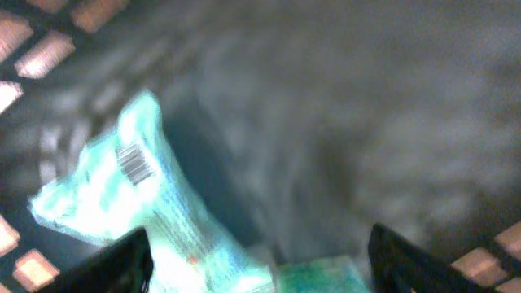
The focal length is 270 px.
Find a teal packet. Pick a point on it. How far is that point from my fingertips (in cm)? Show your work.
Where the fingertips would meet: pixel (258, 240), depth ≈ 9.5 cm
Teal packet: pixel (328, 275), depth ≈ 17.5 cm
Ahead = object depth - fingertip depth = 17.5 - 9.5 = 8.0 cm
Right of the fingertips ≈ 4.6 cm
Down from the fingertips ≈ 5.2 cm
Total distance = sqrt(ahead^2 + right^2 + down^2) = sqrt(8.0^2 + 4.6^2 + 5.2^2) = 10.6 cm
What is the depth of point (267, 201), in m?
0.168
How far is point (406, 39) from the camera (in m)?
0.150
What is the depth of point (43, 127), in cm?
16.1
